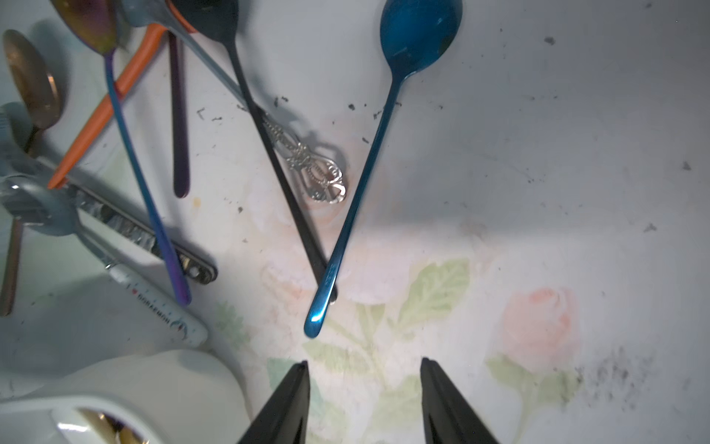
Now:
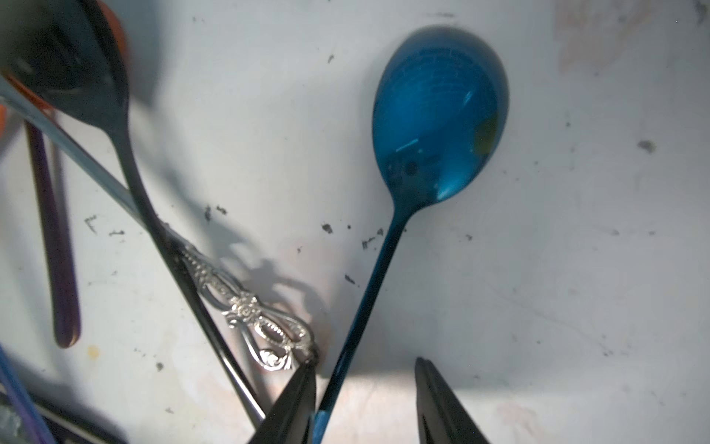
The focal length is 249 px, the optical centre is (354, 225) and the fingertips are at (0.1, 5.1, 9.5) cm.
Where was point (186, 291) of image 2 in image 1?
[265, 142]
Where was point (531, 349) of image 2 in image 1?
[481, 181]
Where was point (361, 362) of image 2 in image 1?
[372, 196]
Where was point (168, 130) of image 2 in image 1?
[253, 48]
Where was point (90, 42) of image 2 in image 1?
out of view
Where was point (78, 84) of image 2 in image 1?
[213, 2]
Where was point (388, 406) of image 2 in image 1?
[388, 227]
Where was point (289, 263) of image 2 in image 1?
[327, 132]
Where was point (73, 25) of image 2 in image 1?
out of view
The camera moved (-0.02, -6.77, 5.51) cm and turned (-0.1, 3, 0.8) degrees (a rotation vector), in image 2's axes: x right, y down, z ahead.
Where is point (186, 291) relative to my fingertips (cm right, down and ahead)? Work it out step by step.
In image 1: (265, 142)
Lens distortion: small, but non-square pixels can throw off triangulation
Estimated depth ≈ 9.4 cm
Right of the camera ≈ -6.4 cm
Down from the camera ≈ 2.3 cm
From the fingertips = (right, down, depth) - fingertips = (-6.4, 2.3, 9.4) - (0.1, 5.1, 9.5) = (-6.5, -2.8, -0.1) cm
Between the fingers? no
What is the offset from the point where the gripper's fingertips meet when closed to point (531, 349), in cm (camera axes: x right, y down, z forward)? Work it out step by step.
In image 1: (481, 181)
Lens distortion: small
Without the rotation = (481, 181) rotated by (0.1, -3, -0.8) degrees = (464, 180)
Disparity in y = 180 - 349 = -169 px
Pixels from centre = 180 - 225 = -45 px
Depth = (focal length × move down - pixels from centre × move ahead) / disparity = (249 × (-6.77) - (-45) × 5.51) / (-169) = (-1685.73 - (-247.95)) / (-169) = -1437.78 / (-169) = 8.5 cm
Right of the camera ≈ 6.1 cm
Down from the camera ≈ 3.9 cm
From the fingertips = (right, down, depth) - fingertips = (6.1, 3.9, 8.5) - (0.1, 5.1, 9.5) = (6.0, -1.2, -1.0) cm
Between the fingers? no
